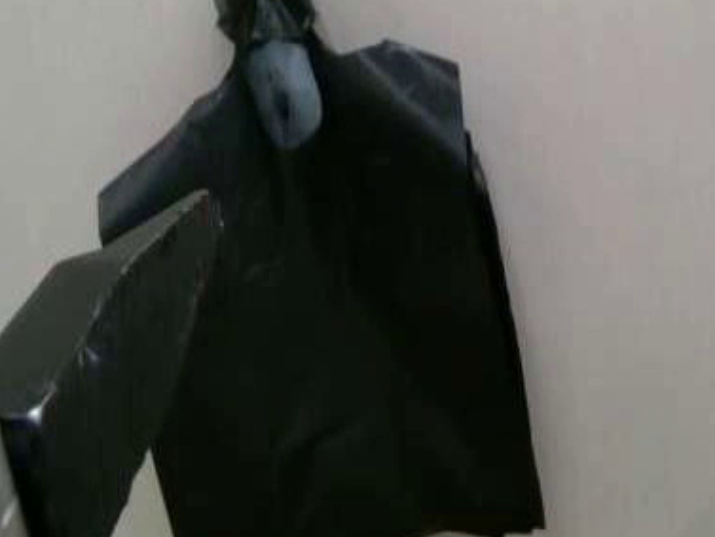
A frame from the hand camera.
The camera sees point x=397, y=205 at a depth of 0.471 meters.
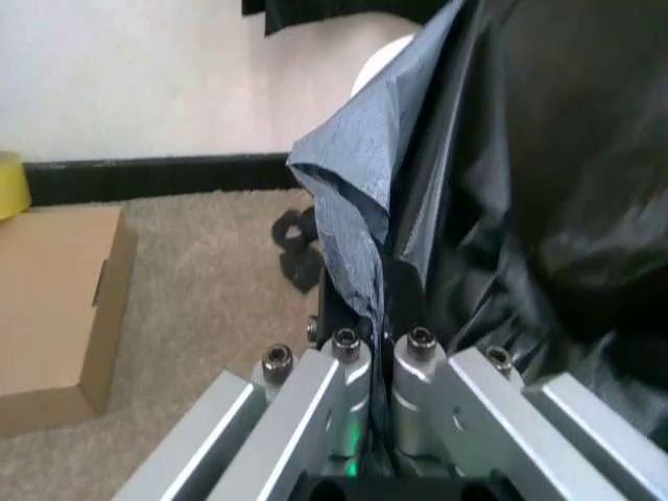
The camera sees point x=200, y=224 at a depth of 0.494 meters.
